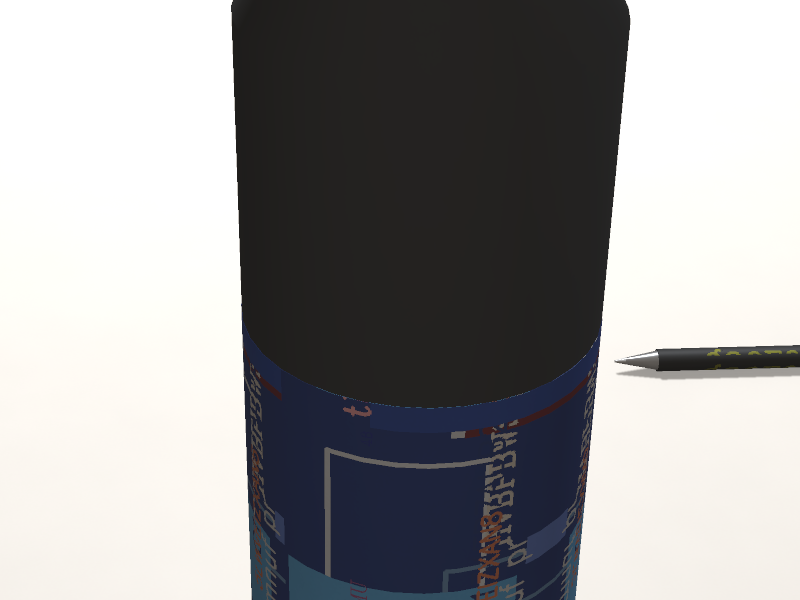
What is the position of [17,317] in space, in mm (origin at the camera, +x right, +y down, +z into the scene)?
(-155, 7, 699)

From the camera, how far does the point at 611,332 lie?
27.47 inches

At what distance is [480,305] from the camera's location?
0.372 m

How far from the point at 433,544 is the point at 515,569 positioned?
0.083 ft

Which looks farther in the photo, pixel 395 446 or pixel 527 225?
pixel 395 446

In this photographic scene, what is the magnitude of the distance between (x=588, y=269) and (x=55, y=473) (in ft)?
0.939

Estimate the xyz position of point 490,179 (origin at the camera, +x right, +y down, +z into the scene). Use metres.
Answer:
(0.019, -0.025, 0.356)

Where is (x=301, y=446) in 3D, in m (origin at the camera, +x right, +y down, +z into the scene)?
(-0.023, 0.034, 0.403)

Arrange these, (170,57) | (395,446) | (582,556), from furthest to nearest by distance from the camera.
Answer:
(170,57) → (582,556) → (395,446)

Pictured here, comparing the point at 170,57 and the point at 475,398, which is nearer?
the point at 475,398

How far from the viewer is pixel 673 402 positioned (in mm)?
657

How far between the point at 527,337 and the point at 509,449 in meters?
0.030

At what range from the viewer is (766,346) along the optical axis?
2.215ft

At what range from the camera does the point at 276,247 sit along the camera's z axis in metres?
0.380

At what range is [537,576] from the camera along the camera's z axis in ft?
1.397

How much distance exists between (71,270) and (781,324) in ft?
0.976

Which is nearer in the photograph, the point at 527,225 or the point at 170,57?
the point at 527,225

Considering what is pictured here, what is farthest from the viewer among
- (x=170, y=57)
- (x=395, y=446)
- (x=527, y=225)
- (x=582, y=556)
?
(x=170, y=57)

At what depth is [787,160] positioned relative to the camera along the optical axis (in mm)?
830

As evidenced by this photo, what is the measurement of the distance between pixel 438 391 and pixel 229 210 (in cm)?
40.9

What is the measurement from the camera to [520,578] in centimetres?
42.2

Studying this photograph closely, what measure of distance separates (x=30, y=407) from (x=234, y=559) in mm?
119

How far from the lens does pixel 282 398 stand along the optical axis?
40.1cm
